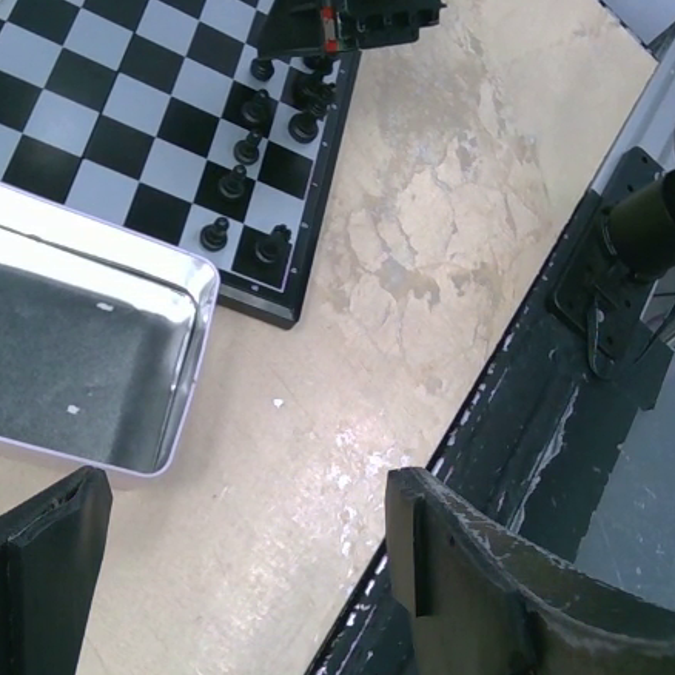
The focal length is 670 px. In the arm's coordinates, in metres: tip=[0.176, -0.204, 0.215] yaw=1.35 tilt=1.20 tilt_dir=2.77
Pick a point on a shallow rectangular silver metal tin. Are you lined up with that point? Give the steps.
Shallow rectangular silver metal tin: pixel (33, 313)
Spot straight below the gripper: (127, 550)
Offset right in the image ≈ -0.059 m
Offset up in the image ≈ 0.116 m
Image right, in the arm's axes = (cos(yaw), sin(yaw)) = (cos(1.35), sin(1.35)) = (0.219, 0.976)
Image up, in the arm's axes = (-sin(yaw), cos(yaw)) = (-0.976, 0.219)
Move = offset right · image right + offset up · image up = -0.059 · (0.219, 0.976) + 0.116 · (-0.976, 0.219) = (-0.126, -0.032) m
New position = tip + move = (0.176, -0.204) + (-0.126, -0.032) = (0.050, -0.236) m
Distance to move = √((-0.126)² + (-0.032)²) = 0.130 m
Lined up (within 0.02 m)? 0.130 ≥ 0.02, so no
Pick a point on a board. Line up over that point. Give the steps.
Board: pixel (96, 120)
Spot straight below the gripper: (127, 550)
Offset right in the image ≈ -0.040 m
Offset up in the image ≈ 0.228 m
Image right, in the arm's axes = (cos(yaw), sin(yaw)) = (cos(1.35), sin(1.35)) = (0.219, 0.976)
Image up, in the arm's axes = (-sin(yaw), cos(yaw)) = (-0.976, 0.219)
Move = offset right · image right + offset up · image up = -0.040 · (0.219, 0.976) + 0.228 · (-0.976, 0.219) = (-0.231, 0.011) m
New position = tip + move = (0.176, -0.204) + (-0.231, 0.011) = (-0.055, -0.193) m
Distance to move = √((-0.231)² + 0.011²) = 0.231 m
Lined up to begin with (within 0.02 m)? 0.231 ≥ 0.02, so no
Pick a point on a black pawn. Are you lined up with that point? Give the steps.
Black pawn: pixel (214, 231)
Spot straight below the gripper: (127, 550)
Offset right in the image ≈ 0.028 m
Offset up in the image ≈ 0.166 m
Image right, in the arm's axes = (cos(yaw), sin(yaw)) = (cos(1.35), sin(1.35)) = (0.219, 0.976)
Image up, in the arm's axes = (-sin(yaw), cos(yaw)) = (-0.976, 0.219)
Move = offset right · image right + offset up · image up = 0.028 · (0.219, 0.976) + 0.166 · (-0.976, 0.219) = (-0.156, 0.064) m
New position = tip + move = (0.176, -0.204) + (-0.156, 0.064) = (0.020, -0.140) m
Distance to move = √((-0.156)² + 0.064²) = 0.169 m
Lined up (within 0.02 m)? 0.169 ≥ 0.02, so no
